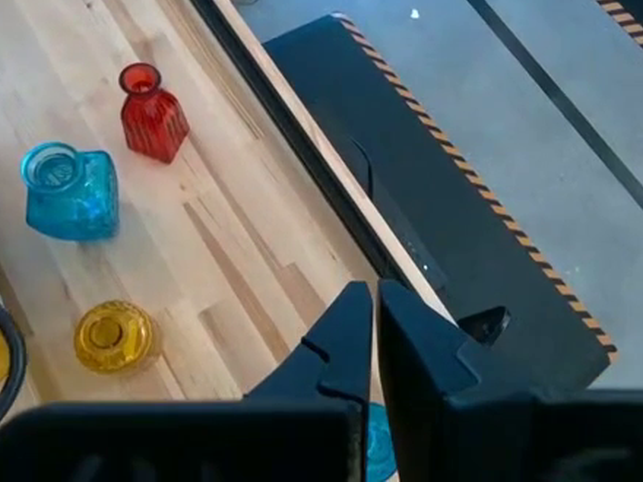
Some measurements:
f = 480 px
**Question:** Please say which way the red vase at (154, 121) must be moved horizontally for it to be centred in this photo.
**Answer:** right

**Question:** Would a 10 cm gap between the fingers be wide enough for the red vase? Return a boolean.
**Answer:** true

